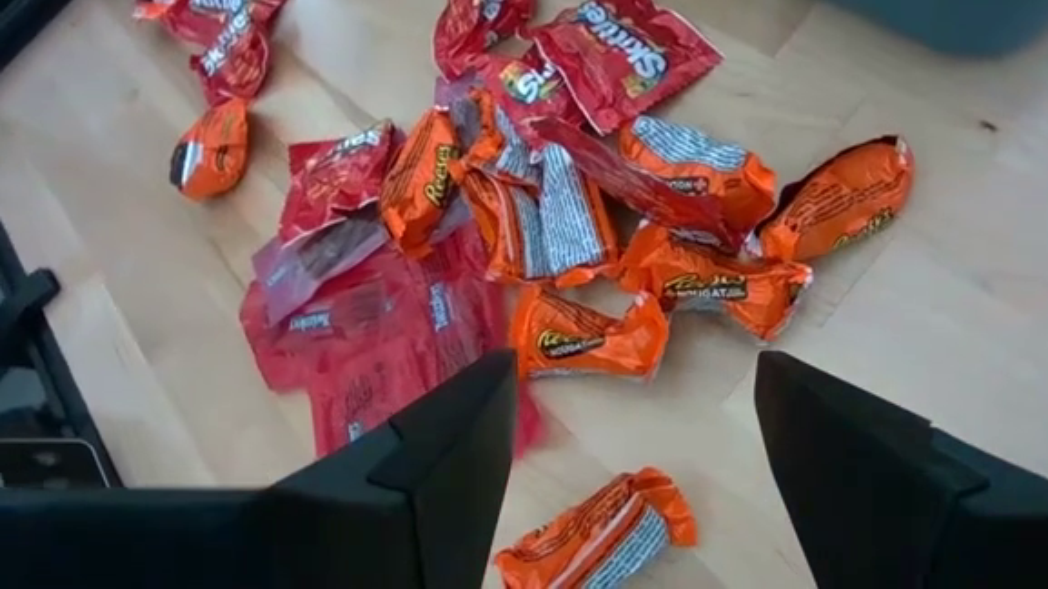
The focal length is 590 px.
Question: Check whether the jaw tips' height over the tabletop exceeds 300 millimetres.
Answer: No.

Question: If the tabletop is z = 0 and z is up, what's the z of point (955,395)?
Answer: Its height is 0 millimetres.

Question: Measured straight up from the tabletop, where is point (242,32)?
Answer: Its height is 18 millimetres.

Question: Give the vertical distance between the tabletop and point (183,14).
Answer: Its height is 15 millimetres.

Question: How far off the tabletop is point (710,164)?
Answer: It's 21 millimetres up.

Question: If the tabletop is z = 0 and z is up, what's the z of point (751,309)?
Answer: Its height is 23 millimetres.

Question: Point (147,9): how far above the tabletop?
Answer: It's 17 millimetres up.

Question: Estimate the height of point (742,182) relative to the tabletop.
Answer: Its height is 24 millimetres.

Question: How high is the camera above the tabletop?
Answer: It's 234 millimetres up.

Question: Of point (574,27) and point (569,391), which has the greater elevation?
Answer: It's point (574,27).

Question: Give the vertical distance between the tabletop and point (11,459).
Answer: Its height is 45 millimetres.

